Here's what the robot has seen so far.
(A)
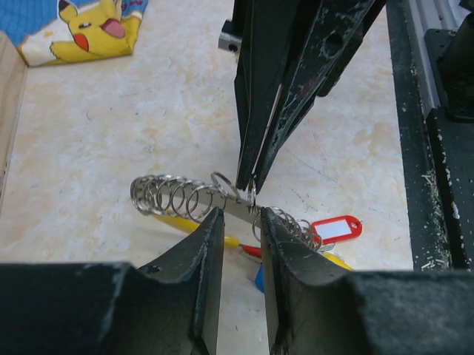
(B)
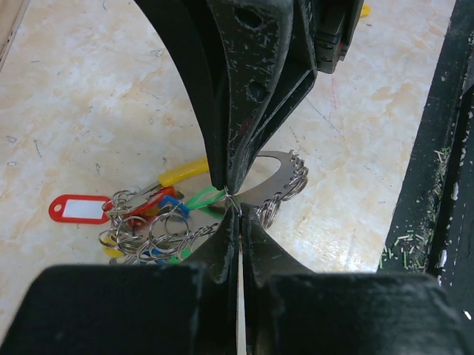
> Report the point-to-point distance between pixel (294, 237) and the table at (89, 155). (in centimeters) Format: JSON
{"estimate_cm": 17.9}
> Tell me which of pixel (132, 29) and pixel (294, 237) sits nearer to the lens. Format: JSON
{"estimate": "pixel (294, 237)"}
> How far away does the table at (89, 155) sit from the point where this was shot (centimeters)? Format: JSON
{"estimate_cm": 23.9}
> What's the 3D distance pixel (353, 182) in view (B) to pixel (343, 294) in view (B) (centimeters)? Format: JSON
{"estimate_cm": 22.7}
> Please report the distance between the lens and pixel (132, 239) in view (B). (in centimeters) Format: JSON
{"estimate_cm": 20.5}
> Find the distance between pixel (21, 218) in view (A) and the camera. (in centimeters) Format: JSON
{"estimate_cm": 26.5}
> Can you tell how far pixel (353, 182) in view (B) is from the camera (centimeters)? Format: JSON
{"estimate_cm": 24.3}
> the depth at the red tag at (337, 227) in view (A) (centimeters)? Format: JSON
{"estimate_cm": 25.5}
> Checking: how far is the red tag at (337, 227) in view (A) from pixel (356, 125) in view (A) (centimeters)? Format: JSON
{"estimate_cm": 13.9}
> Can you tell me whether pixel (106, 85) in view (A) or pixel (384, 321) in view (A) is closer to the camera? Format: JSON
{"estimate": "pixel (384, 321) in view (A)"}
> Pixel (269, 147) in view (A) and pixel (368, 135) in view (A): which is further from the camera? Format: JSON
{"estimate": "pixel (368, 135) in view (A)"}
